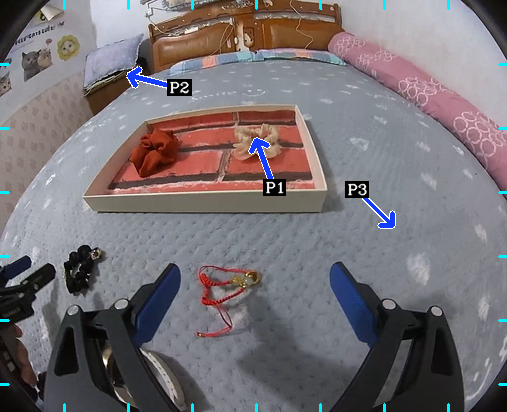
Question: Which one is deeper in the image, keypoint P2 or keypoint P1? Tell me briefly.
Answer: Looks like keypoint P2.

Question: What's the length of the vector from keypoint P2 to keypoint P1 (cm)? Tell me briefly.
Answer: Somewhere around 174.1 centimeters.

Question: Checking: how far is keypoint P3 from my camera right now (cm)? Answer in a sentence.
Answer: It's 18.4 centimeters away.

